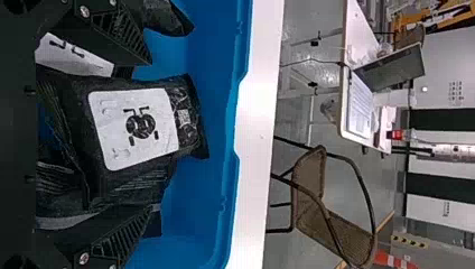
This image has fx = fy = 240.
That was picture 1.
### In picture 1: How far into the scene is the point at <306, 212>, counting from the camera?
Roughly 140.1 cm.

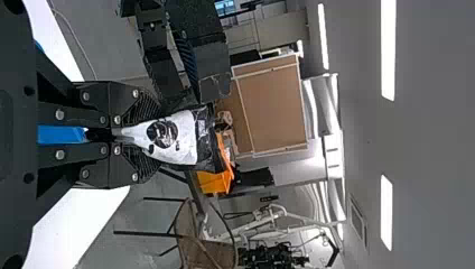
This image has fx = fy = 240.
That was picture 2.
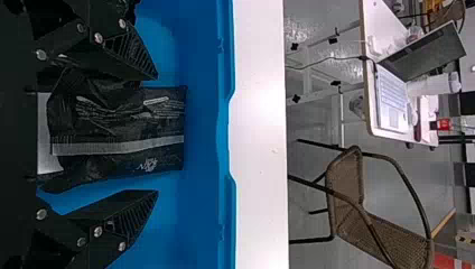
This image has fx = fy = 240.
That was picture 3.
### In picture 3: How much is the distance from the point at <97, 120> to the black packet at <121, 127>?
Roughly 1.9 cm.

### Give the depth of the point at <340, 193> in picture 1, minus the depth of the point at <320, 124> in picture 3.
123.0 cm.

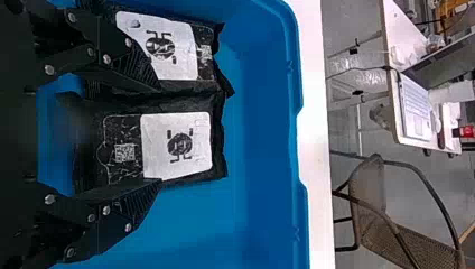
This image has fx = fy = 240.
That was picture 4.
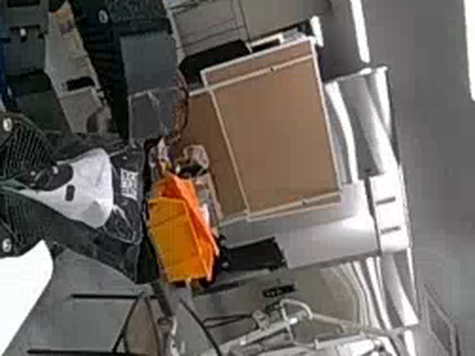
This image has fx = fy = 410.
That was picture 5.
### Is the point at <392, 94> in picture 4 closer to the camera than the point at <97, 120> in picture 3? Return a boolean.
False

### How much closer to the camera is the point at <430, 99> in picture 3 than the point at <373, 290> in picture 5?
367.7 cm.

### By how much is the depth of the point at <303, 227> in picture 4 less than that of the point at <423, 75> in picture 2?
208.3 cm.

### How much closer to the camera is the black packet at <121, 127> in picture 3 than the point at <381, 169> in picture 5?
436.7 cm.

